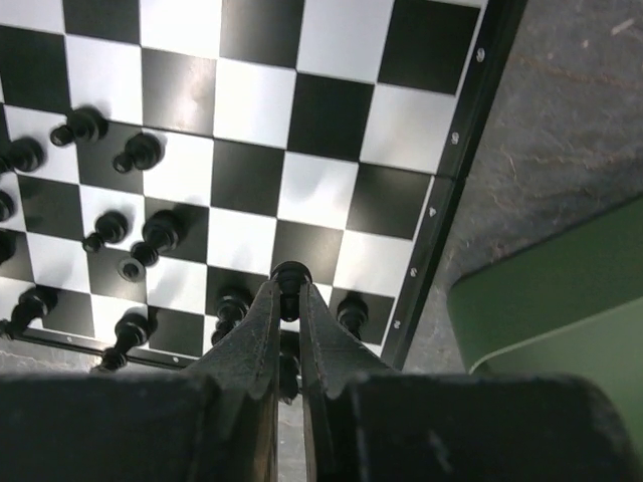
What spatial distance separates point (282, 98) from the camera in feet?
0.576

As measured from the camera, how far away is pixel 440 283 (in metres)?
0.231

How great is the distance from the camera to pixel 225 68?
0.561 feet

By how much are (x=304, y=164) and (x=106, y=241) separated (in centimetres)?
9.9

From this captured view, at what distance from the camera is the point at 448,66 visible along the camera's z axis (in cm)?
16.7

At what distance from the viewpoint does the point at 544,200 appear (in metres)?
0.207

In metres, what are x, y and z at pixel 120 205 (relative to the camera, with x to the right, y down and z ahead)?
(-0.096, -0.017, 0.201)

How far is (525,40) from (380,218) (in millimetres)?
92

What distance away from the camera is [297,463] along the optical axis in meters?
0.305

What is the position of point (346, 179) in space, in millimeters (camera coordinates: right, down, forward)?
(10, -27, 190)

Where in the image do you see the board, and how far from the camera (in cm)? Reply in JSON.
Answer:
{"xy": [255, 100], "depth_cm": 17.6}

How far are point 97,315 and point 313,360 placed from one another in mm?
196

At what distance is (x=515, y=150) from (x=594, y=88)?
3.7 cm

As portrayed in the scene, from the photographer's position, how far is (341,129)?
180 mm

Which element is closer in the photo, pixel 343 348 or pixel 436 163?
pixel 343 348

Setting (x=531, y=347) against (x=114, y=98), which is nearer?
(x=114, y=98)

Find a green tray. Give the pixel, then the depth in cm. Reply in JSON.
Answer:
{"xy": [596, 301], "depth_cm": 16.7}

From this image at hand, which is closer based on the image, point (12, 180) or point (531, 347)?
point (12, 180)

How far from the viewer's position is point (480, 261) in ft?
0.734
